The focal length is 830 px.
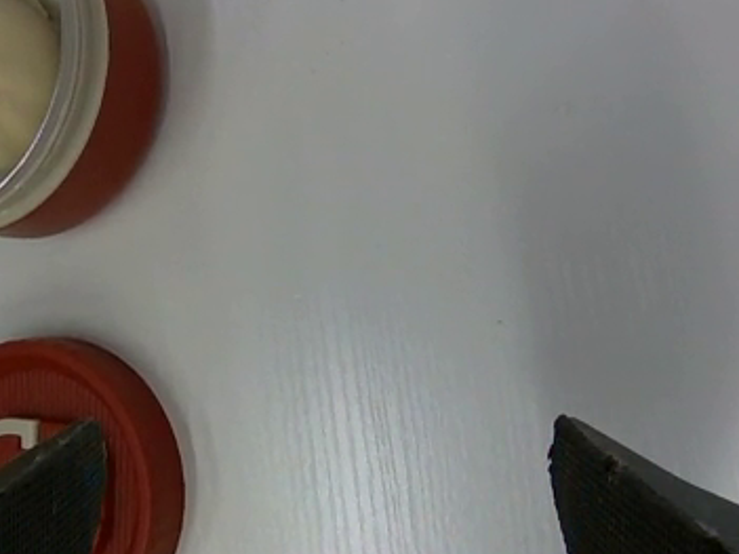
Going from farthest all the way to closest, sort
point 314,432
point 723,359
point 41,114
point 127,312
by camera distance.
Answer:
point 127,312 > point 314,432 > point 41,114 > point 723,359

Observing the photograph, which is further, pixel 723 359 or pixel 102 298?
pixel 102 298

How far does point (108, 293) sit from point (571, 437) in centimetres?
22.0

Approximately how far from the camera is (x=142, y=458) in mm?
280

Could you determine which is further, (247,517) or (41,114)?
(247,517)

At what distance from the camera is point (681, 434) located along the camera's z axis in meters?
0.240

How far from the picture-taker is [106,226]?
0.313 meters

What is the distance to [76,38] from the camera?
0.258 meters

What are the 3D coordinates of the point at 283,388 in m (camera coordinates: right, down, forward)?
(-0.030, 0.039, 0.284)

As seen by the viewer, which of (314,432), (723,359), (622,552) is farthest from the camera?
(314,432)

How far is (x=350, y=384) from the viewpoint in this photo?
0.904 feet

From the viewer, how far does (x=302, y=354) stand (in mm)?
282

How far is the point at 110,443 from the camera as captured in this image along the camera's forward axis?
11.55 inches

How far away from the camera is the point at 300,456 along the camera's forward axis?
0.280 meters

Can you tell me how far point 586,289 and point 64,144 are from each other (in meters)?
0.171

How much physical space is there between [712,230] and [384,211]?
0.100m

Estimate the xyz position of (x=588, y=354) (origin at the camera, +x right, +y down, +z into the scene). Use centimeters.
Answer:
(6.6, 2.4, 25.0)

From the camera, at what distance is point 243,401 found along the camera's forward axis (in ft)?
0.947

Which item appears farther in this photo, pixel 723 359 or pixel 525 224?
pixel 525 224

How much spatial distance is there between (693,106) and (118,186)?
0.642ft

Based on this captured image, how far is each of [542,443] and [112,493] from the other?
6.06 inches

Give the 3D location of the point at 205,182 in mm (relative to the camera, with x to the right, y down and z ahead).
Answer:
(-60, -34, 299)

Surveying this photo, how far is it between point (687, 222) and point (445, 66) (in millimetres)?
90
